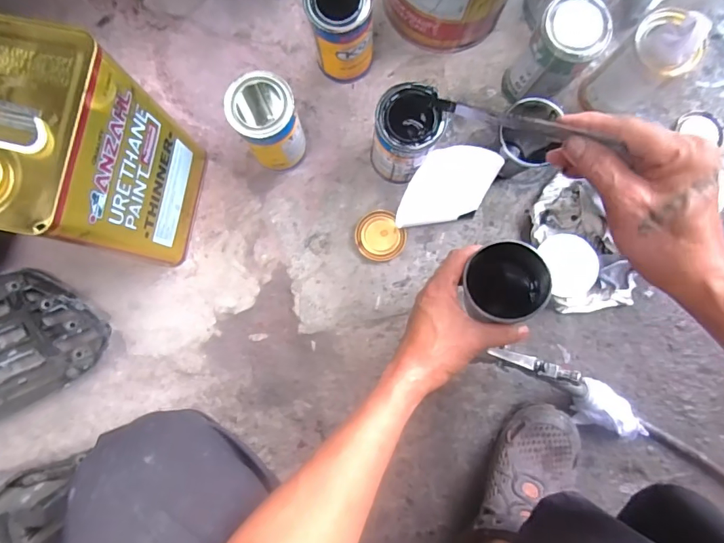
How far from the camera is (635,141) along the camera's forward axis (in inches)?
11.65

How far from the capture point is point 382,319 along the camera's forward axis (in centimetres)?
57.8

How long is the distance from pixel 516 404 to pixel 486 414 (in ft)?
0.14

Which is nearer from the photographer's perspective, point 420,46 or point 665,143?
point 665,143

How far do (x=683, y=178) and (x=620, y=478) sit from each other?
1.555 ft

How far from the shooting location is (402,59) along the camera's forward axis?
60.1 centimetres

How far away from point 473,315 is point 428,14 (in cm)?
36.8

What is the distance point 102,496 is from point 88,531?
0.077 ft

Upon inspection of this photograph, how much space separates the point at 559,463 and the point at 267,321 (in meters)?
0.41

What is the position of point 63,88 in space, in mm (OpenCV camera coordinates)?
(-235, -144, 348)

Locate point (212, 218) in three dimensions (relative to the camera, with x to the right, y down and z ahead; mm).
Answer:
(-199, -70, 587)

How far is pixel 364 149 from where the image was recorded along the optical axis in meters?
0.59

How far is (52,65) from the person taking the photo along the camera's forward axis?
0.35m

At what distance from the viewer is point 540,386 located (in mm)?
588

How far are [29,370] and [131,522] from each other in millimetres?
342

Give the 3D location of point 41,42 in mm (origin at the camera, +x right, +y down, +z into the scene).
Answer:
(-254, -182, 350)

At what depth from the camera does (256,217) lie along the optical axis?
589 mm

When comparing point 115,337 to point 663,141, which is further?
point 115,337

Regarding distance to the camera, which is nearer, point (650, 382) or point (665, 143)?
point (665, 143)

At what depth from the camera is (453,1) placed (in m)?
0.50

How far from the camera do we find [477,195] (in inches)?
21.51
